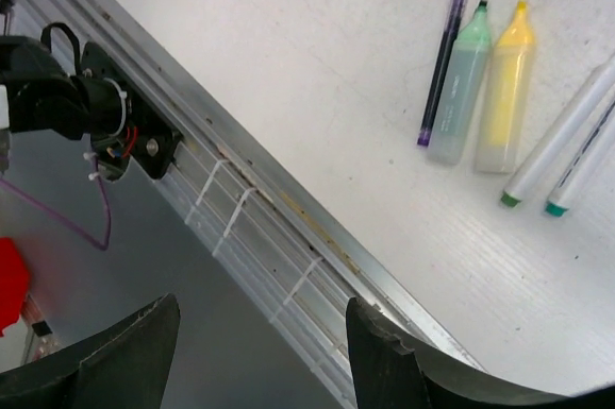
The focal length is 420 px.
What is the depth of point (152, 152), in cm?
48.2
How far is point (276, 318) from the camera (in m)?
0.435
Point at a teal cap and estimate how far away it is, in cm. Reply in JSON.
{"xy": [557, 210], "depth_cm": 26.2}
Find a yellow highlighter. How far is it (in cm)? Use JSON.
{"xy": [516, 46], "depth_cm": 25.4}
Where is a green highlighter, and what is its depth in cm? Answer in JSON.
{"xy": [471, 50], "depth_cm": 26.9}
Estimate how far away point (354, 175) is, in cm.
35.0
